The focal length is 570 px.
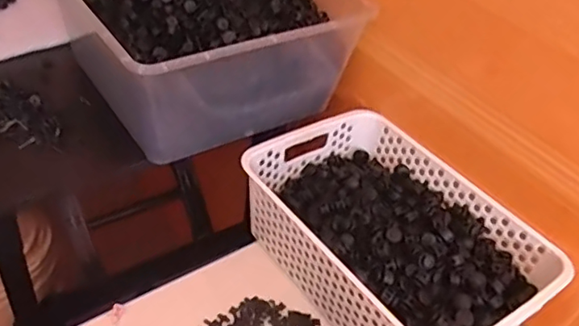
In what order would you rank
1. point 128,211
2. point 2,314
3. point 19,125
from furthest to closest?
point 2,314 > point 128,211 > point 19,125

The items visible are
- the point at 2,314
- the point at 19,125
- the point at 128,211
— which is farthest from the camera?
the point at 2,314

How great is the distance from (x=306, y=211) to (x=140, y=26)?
0.32 meters

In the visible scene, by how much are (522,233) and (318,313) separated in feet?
0.75

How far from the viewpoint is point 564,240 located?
59.5cm

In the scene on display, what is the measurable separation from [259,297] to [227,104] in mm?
216

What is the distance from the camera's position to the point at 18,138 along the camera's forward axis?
0.61 m

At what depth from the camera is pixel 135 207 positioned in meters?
0.77

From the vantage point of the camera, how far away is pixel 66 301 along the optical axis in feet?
2.34

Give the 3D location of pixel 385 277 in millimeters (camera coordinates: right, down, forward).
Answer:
(89, 108, 537)

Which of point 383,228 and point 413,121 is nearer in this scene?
point 383,228

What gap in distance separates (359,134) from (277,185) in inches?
4.87

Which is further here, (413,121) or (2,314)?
(2,314)

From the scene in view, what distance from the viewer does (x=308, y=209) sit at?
0.64 metres

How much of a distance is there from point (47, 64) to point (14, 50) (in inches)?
1.97

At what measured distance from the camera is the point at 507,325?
50.3cm

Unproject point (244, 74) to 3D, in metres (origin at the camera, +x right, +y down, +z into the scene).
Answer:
(-0.047, -0.089, 0.581)

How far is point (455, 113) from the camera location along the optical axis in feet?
2.33

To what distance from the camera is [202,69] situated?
1.765 ft

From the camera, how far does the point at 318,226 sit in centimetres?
61.4

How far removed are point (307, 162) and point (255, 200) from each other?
105 mm

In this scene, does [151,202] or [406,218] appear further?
[151,202]

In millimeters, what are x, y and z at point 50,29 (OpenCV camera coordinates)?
(-326, -181, 766)
